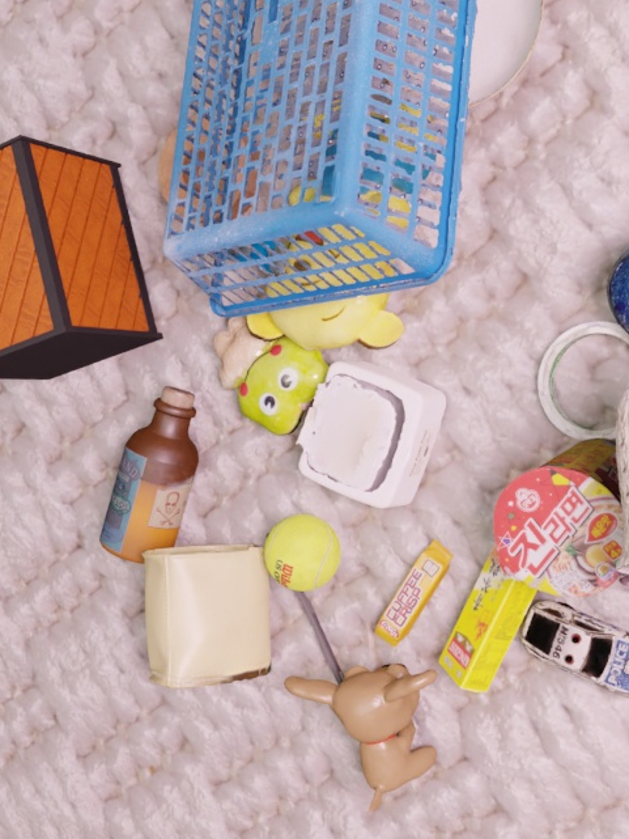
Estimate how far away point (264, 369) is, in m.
1.024
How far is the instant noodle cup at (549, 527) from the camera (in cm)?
88.7
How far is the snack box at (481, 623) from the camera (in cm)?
96.0
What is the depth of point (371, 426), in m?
0.935
